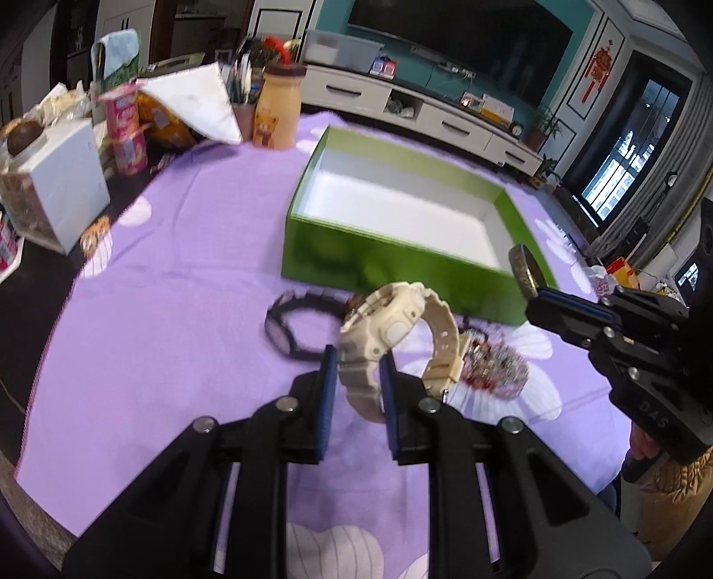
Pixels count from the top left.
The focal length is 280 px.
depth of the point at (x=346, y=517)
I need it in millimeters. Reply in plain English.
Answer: 137mm from the camera.
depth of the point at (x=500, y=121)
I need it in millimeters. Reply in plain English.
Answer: 1739mm from the camera.
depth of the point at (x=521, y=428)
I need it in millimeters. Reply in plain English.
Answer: 61mm from the camera.
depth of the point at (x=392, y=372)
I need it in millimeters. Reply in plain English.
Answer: 97mm from the camera.
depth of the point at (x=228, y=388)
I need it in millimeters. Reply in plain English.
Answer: 170mm from the camera.
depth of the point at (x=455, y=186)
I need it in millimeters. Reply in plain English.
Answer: 363mm from the camera.
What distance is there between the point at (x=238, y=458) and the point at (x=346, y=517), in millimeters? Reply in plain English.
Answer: About 129mm apart.
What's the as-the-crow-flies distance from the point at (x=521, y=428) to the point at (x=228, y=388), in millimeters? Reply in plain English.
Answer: About 179mm.
